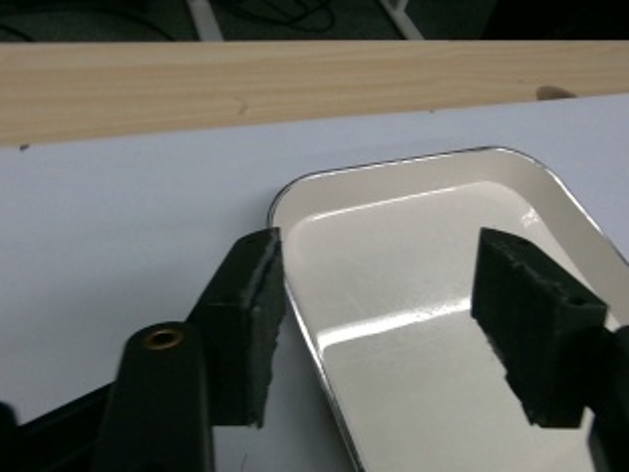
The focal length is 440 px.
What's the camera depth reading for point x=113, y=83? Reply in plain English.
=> The depth is 23.8 centimetres.
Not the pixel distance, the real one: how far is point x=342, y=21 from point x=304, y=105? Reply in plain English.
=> Roughly 142.3 centimetres in a straight line.
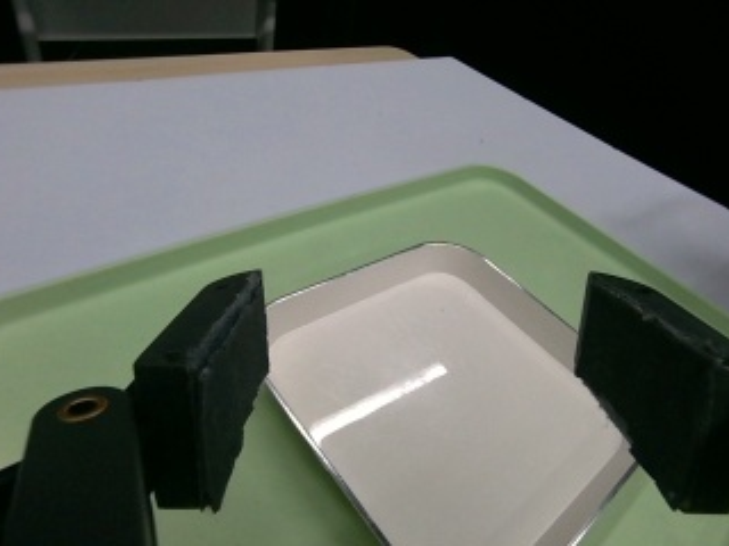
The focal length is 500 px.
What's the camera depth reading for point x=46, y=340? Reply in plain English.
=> The depth is 21.6 centimetres.
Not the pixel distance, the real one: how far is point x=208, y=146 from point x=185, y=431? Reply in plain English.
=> Roughly 33.3 centimetres in a straight line.
